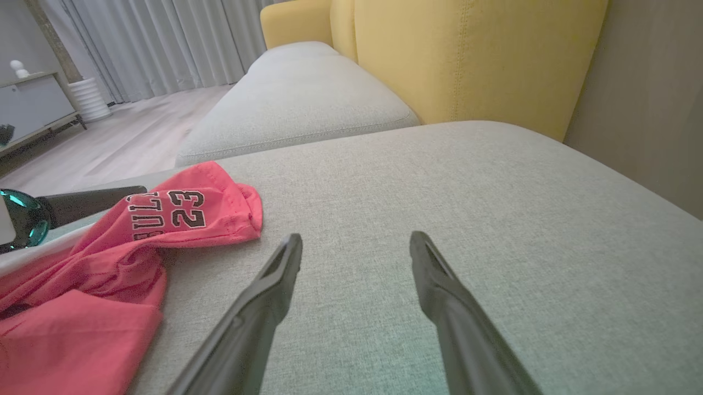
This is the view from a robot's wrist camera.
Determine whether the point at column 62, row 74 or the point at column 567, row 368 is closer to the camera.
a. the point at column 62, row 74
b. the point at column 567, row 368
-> b.
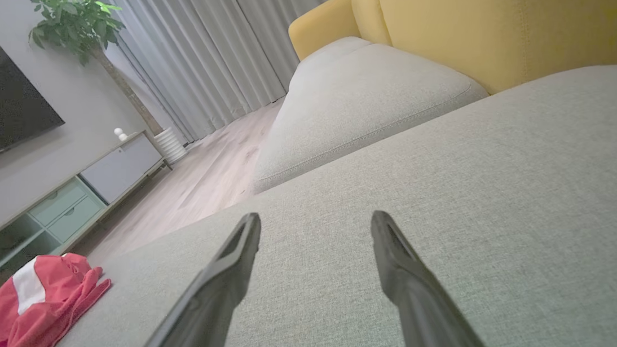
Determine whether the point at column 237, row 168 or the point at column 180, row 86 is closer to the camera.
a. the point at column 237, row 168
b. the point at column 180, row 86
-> a.
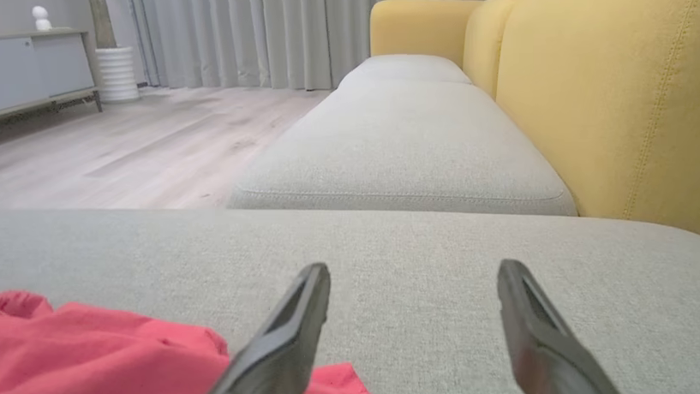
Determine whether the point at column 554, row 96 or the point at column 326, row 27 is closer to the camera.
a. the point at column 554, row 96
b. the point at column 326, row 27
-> a.
